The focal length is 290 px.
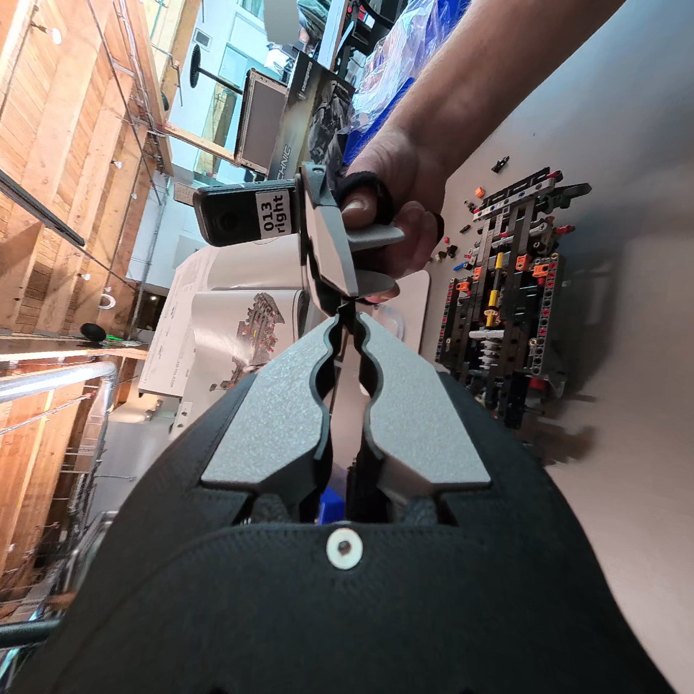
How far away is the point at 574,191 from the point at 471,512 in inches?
12.84

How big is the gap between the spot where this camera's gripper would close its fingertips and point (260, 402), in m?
0.079

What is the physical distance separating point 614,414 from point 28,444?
22.199ft

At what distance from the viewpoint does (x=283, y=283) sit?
0.427m

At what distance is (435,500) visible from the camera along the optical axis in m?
0.061

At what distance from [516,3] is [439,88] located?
0.195 feet

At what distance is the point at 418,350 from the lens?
1.500ft

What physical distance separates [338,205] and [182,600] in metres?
0.198

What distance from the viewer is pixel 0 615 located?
4.741 meters

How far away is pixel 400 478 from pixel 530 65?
300 mm

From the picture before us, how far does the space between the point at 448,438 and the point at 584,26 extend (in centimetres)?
30.9

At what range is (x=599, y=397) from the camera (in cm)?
24.1

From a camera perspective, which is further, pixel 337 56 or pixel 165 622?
pixel 337 56

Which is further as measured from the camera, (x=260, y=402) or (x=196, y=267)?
(x=196, y=267)

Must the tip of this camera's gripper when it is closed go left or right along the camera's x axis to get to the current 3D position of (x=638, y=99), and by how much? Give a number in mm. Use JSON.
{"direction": "right", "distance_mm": 265}

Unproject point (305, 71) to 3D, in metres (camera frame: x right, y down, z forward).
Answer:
(-0.096, -0.644, 0.681)

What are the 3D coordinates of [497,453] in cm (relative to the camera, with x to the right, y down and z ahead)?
(3.6, 2.5, 6.9)

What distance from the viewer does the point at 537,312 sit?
0.834 feet

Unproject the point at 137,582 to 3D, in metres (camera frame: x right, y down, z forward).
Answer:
(-0.035, 0.039, 0.048)

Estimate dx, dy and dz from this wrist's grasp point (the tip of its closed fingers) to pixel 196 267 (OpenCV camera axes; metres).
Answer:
(-0.289, -0.138, 0.408)

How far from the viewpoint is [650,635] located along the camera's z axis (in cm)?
18.9

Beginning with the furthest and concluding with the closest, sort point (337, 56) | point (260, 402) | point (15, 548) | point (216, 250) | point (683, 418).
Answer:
point (15, 548) → point (337, 56) → point (216, 250) → point (683, 418) → point (260, 402)

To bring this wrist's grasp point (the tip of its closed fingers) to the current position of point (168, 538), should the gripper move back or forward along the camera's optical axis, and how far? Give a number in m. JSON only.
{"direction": "back", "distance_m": 0.098}

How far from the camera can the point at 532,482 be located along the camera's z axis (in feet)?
0.208

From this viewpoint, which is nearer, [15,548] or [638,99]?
[638,99]

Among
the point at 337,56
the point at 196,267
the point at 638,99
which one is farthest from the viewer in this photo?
the point at 337,56

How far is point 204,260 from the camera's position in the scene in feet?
1.784
